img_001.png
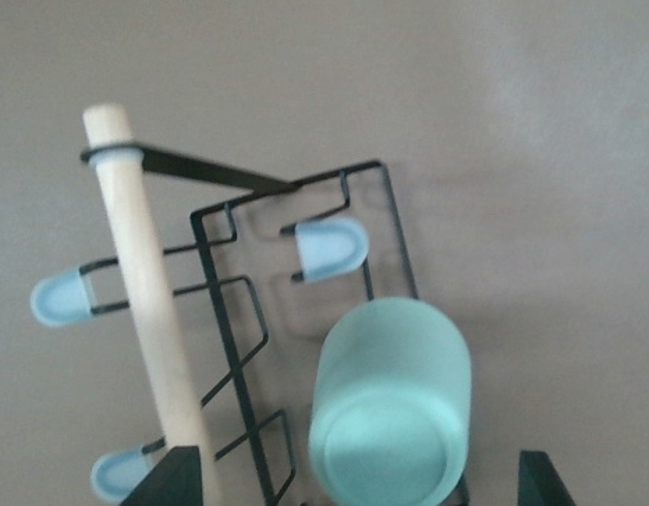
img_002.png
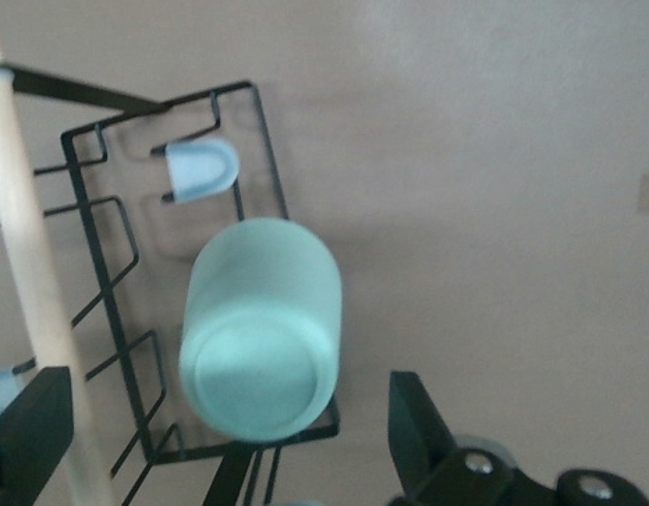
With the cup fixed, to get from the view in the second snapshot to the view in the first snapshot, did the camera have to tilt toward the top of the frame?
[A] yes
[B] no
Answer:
[A] yes
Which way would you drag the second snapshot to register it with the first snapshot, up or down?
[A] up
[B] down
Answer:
[B] down
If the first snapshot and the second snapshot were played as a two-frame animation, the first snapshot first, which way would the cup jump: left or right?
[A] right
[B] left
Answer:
[B] left
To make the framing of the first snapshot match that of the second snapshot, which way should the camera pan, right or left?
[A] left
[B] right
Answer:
[B] right
